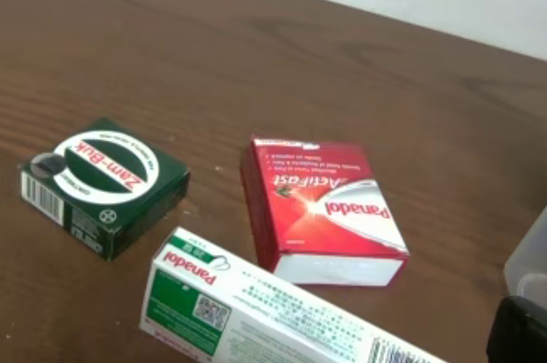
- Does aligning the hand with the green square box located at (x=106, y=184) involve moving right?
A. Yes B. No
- B. No
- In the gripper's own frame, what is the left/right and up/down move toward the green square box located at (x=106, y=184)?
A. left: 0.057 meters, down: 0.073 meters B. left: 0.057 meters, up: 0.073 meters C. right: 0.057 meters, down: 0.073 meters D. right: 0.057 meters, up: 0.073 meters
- A. left: 0.057 meters, down: 0.073 meters
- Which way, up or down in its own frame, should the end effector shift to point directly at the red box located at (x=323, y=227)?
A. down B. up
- A. down
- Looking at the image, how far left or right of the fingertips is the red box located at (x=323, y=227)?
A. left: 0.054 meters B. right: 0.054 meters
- B. right: 0.054 meters
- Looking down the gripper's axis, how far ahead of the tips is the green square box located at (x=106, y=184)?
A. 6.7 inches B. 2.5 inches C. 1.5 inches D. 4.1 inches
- A. 6.7 inches
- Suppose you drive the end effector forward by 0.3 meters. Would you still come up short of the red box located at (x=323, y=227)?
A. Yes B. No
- B. No
